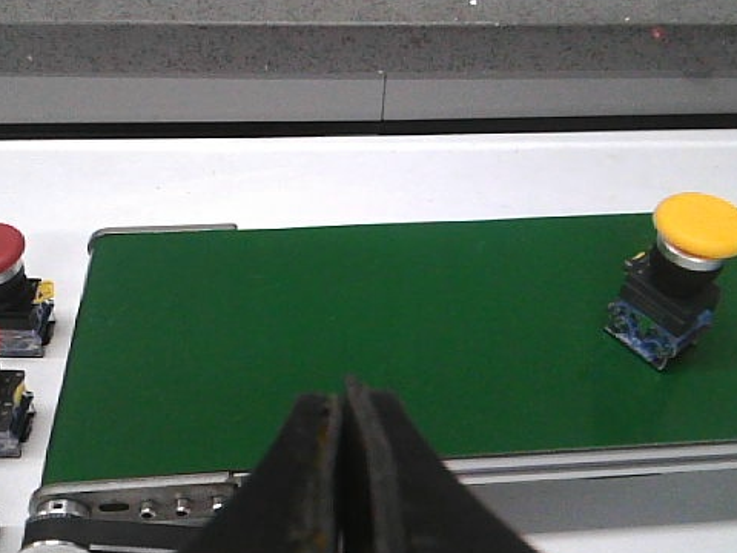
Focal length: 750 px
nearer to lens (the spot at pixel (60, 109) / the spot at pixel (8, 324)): The spot at pixel (8, 324)
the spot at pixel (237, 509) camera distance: 8.0 centimetres
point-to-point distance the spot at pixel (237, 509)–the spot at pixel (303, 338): 28.1 centimetres
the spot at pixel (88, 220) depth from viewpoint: 51.3 centimetres
